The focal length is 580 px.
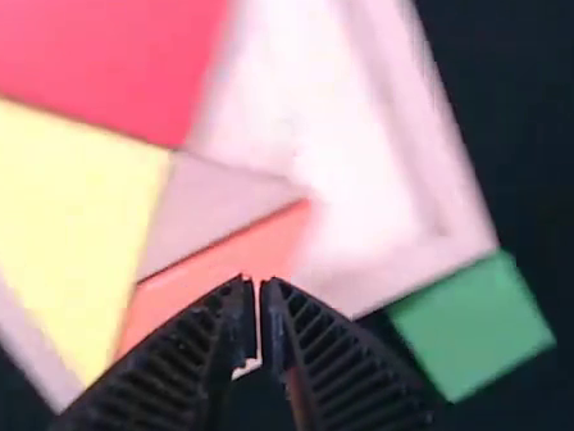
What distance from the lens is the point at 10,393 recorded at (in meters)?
0.169

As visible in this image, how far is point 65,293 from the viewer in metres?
0.149

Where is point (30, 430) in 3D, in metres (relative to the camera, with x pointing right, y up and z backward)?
(-0.075, -0.063, -0.173)

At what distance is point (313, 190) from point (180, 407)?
0.075 m

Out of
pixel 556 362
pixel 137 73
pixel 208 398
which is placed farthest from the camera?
pixel 556 362

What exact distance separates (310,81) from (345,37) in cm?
1.3

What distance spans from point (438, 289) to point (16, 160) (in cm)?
11.2

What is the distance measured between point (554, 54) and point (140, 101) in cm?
11.0

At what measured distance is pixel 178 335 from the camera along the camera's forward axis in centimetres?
10.9

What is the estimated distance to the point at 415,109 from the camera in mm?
144

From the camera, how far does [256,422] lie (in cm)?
18.2

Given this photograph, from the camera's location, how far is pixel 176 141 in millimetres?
141

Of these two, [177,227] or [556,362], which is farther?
[556,362]

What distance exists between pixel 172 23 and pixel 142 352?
0.073 meters

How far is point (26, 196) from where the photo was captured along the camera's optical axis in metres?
0.141

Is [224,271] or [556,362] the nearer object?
[224,271]

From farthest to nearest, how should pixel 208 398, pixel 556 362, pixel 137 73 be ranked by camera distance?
pixel 556 362 → pixel 137 73 → pixel 208 398

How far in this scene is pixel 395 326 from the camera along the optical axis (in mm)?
164

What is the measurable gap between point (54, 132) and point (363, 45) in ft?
0.249

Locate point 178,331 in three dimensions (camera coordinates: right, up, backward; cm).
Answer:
(-2.0, -2.2, -11.0)

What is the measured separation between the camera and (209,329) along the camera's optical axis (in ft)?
0.377

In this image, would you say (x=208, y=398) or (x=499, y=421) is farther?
(x=499, y=421)

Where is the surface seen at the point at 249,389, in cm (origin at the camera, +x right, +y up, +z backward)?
(-1.1, -5.3, -17.8)
